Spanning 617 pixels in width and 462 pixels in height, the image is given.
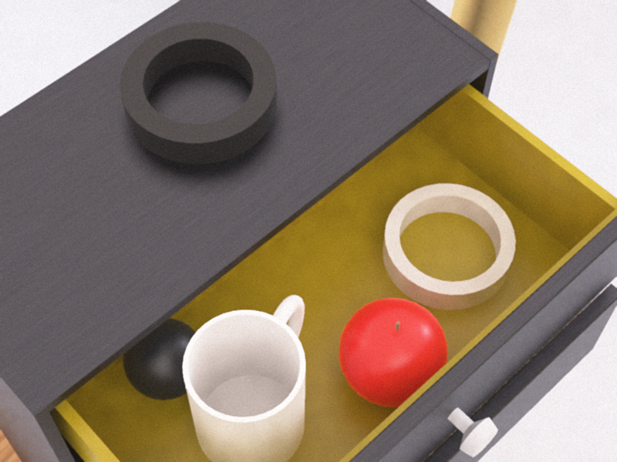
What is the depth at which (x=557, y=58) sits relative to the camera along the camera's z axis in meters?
2.439

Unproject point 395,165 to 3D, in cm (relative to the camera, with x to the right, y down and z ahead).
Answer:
(7.0, -5.3, 86.1)

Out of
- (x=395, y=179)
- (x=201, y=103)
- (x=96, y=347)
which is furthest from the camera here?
(x=395, y=179)

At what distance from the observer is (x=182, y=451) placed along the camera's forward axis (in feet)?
2.403

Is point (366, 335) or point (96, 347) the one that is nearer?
point (96, 347)

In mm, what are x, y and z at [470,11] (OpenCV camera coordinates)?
(166, -225, 1095)

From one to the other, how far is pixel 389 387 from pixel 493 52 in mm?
259

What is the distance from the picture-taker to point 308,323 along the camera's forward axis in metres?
0.785

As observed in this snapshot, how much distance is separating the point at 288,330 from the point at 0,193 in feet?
0.706

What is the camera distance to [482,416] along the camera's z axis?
762 millimetres

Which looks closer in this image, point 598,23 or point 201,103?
point 201,103

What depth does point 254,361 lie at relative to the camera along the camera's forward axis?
2.424 feet

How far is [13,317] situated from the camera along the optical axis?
66.3 cm

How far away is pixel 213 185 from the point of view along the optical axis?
0.716m

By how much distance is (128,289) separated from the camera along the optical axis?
0.674 meters

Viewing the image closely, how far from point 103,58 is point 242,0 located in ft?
0.376

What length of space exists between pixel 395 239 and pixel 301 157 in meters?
0.112

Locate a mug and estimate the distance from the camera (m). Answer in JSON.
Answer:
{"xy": [247, 384], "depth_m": 0.755}
